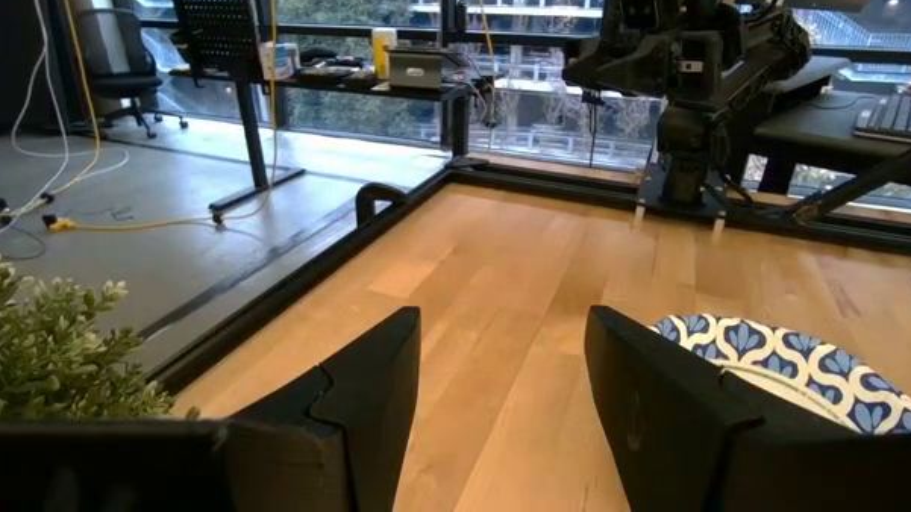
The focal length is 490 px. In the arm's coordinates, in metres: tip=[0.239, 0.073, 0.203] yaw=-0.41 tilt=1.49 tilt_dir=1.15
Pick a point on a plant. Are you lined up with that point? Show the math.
Plant: pixel (52, 368)
Spot straight below the gripper: below the picture
Gap right in the picture ≈ -0.166 m
Gap up in the picture ≈ 0.059 m
Picture right, in the arm's axes = (cos(yaw), sin(yaw)) = (cos(-0.41), sin(-0.41)) = (0.917, -0.399)
Picture up, in the arm's axes = (-sin(yaw), cos(yaw)) = (0.399, 0.917)
Move = gap right × picture right + gap up × picture up = -0.166 × (0.917, -0.399) + 0.059 × (0.399, 0.917) = (-0.129, 0.120) m
Target = tip + move = (0.239, 0.073) + (-0.129, 0.120) = (0.110, 0.193) m
Length of the move = √((-0.129)² + 0.120²) = 0.176 m
Lined up (within 0.02 m)? 0.176 ≥ 0.02, so no
